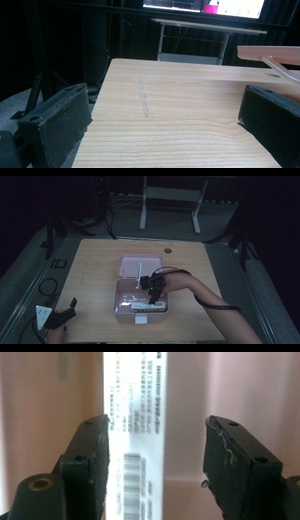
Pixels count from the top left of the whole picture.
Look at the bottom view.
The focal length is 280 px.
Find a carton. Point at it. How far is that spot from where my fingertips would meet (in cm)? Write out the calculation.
Where the fingertips would meet: pixel (152, 442), depth ~ 11.2 cm
Carton: pixel (135, 369), depth ~ 12.5 cm
Forward = object depth - fingertip depth = 12.5 - 11.2 = 1.3 cm
Right of the fingertips ~ -0.7 cm
Down from the fingertips ~ -3.2 cm
Straight-line distance = sqrt(forward**2 + right**2 + down**2) = sqrt(1.3**2 + (-0.7)**2 + (-3.2)**2) = 3.5 cm
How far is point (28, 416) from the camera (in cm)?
12.7
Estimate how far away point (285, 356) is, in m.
0.200
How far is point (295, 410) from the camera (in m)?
0.207
